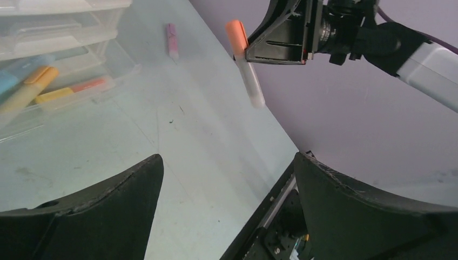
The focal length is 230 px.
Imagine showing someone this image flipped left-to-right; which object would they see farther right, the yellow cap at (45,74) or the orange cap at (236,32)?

The yellow cap

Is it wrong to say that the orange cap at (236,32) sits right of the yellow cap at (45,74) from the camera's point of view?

No

